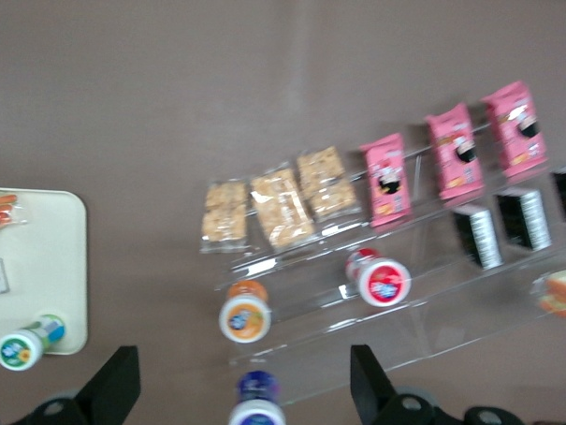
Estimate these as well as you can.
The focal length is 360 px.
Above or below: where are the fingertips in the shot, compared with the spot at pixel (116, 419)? above
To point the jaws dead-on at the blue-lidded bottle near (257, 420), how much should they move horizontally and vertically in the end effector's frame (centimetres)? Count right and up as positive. [-0.5, -17.1]
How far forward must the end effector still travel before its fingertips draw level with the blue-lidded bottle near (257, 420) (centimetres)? 18.9
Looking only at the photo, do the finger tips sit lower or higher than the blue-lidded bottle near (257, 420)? higher
